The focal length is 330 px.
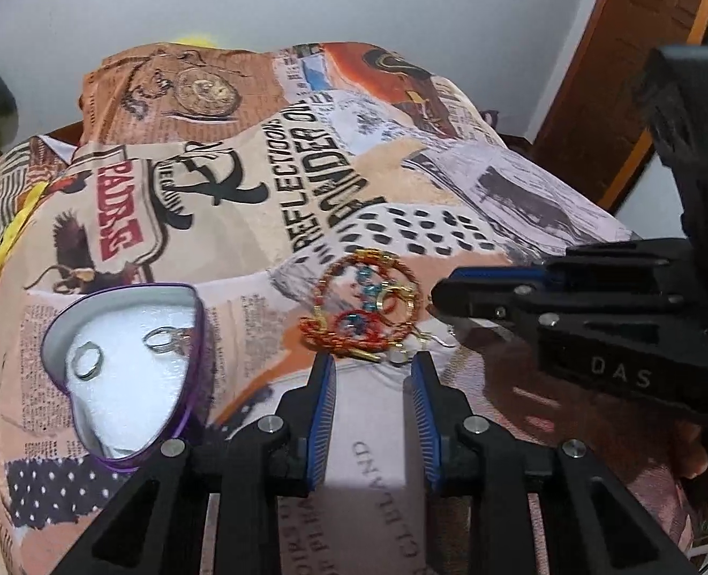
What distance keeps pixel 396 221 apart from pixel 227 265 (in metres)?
0.116

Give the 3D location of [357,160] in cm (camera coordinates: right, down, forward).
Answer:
(0.2, -11.8, 29.0)

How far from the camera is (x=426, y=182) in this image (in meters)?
0.236

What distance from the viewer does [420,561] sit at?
76mm

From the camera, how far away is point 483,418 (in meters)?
0.075

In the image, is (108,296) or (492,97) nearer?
(108,296)

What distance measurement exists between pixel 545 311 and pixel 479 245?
0.361 ft

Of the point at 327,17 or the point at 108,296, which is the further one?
the point at 327,17

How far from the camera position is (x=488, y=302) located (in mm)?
130

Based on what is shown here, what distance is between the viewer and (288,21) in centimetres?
100.7

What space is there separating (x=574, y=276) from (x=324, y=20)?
57.74 inches

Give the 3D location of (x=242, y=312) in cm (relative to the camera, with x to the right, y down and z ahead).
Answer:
(-6.8, 1.5, 19.2)

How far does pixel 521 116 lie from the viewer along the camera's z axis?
5.923ft

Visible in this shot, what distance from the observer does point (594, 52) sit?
3.868 feet

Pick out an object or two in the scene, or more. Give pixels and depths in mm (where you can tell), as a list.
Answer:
- purple heart-shaped tin (128, 363): 134 mm
- wooden door (642, 42)

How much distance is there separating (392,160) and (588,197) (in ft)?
6.430

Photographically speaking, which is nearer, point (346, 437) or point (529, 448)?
point (529, 448)

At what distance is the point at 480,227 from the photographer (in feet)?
0.726
